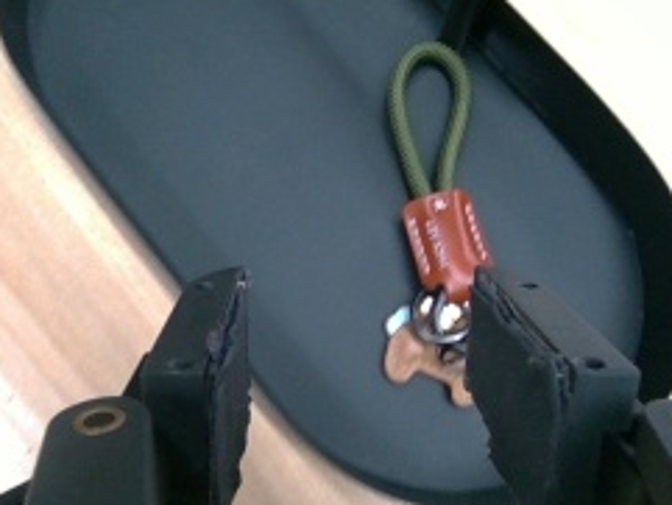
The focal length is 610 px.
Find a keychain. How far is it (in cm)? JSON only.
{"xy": [425, 327], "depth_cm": 21.8}
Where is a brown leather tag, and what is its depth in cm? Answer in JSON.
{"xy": [441, 230], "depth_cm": 22.0}
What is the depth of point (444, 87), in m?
0.242
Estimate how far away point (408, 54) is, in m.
0.240
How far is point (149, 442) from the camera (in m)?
0.066
